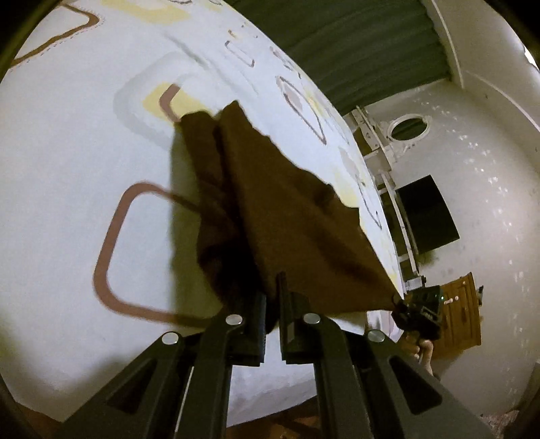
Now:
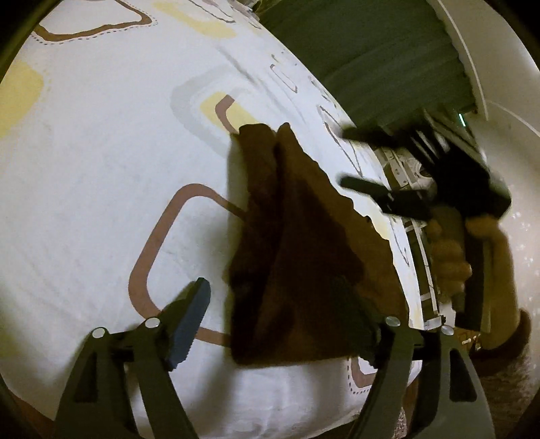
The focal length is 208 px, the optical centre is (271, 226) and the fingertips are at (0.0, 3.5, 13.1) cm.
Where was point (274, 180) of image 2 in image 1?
[219, 164]
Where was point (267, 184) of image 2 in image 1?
[213, 169]
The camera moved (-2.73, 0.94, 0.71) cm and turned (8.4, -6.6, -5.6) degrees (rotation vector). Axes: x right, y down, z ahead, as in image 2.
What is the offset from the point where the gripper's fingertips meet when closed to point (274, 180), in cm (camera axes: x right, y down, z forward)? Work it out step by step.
Same point in image 1: (219, 164)
Lens distortion: too large to triangulate
Depth by eye ≈ 19.5 cm
Right of the camera = (x - centre x) · depth / focal length = (274 - 271) · 19.5 / 208 = 0.3 cm
Down from the camera = (y - centre y) · depth / focal length = (180 - 226) · 19.5 / 208 = -4.3 cm
From the fingertips = (right, down, depth) - fingertips = (0.3, -4.3, 19.5) - (0.0, 3.5, 13.1) = (0.3, -7.8, 6.4) cm
If I closed now, would that point be between the fingertips? no
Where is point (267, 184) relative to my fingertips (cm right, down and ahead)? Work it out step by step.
Same point in image 1: (213, 169)
Lens distortion: too large to triangulate
Depth by eye ≈ 18.7 cm
Right of the camera = (x - centre x) · depth / focal length = (267 - 271) · 18.7 / 208 = -0.4 cm
Down from the camera = (y - centre y) · depth / focal length = (184 - 226) · 18.7 / 208 = -3.8 cm
From the fingertips = (right, down, depth) - fingertips = (-0.4, -3.8, 18.7) - (0.0, 3.5, 13.1) = (-0.4, -7.3, 5.6) cm
If I closed now, would that point be between the fingertips? no
